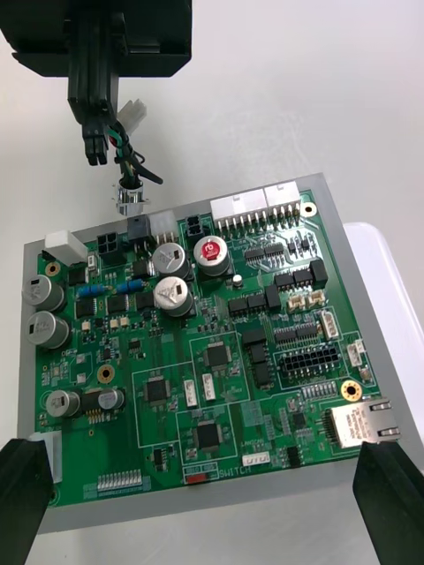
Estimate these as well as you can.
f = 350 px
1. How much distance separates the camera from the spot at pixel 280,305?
The spot at pixel 280,305 lies at roughly 172mm from the camera.
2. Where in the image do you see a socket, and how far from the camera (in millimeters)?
130,201, 323mm
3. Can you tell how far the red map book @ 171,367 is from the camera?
I can't tell, because I don't see any red map book.
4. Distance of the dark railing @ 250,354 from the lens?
There isn't a dark railing in this view.
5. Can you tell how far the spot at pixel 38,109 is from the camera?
In this image, the depth of the spot at pixel 38,109 is roughly 496mm.
